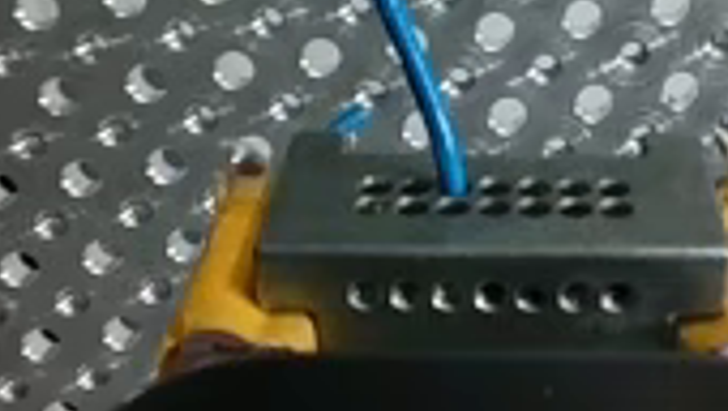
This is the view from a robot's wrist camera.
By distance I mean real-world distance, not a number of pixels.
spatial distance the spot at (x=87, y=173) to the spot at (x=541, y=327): 21 centimeters
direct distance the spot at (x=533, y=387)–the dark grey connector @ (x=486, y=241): 3 centimeters
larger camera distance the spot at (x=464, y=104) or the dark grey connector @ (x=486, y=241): the spot at (x=464, y=104)
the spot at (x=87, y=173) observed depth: 32 centimeters
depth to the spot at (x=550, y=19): 31 centimeters
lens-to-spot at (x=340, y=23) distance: 31 centimeters
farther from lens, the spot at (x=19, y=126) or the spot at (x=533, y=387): the spot at (x=19, y=126)
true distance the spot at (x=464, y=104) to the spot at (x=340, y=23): 4 centimeters
